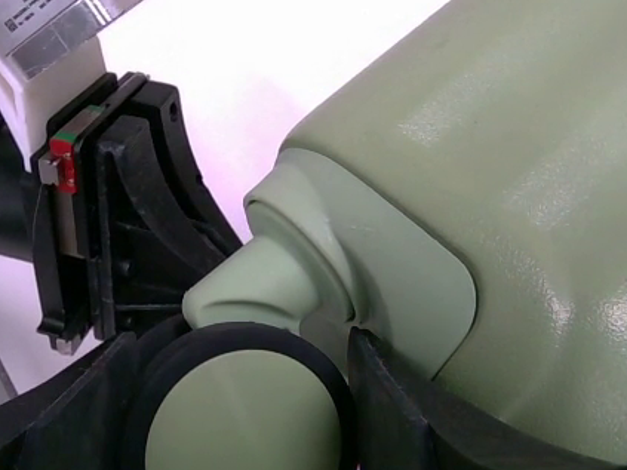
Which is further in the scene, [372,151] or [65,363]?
[65,363]

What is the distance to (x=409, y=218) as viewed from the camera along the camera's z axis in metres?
0.12

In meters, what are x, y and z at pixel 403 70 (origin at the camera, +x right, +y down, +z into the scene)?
(0.020, -0.038, 0.140)

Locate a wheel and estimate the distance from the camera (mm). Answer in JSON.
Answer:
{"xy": [239, 464], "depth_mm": 116}

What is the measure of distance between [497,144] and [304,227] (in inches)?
1.71

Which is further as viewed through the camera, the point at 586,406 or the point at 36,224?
the point at 36,224

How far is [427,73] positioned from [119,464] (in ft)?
0.35

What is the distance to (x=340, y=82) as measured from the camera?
0.49 meters

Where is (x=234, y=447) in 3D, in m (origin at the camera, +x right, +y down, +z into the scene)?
(-0.016, 0.043, 0.116)

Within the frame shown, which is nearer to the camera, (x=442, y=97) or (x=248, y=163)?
(x=442, y=97)

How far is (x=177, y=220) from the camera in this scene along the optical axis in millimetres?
219

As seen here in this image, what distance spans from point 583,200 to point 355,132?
1.89 inches

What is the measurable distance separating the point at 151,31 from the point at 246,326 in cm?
49.3

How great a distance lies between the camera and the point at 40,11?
0.16 m

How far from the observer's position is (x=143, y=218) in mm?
206

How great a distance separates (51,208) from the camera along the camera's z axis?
201mm

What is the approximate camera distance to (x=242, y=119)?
479 millimetres

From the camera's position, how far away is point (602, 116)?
0.428 feet
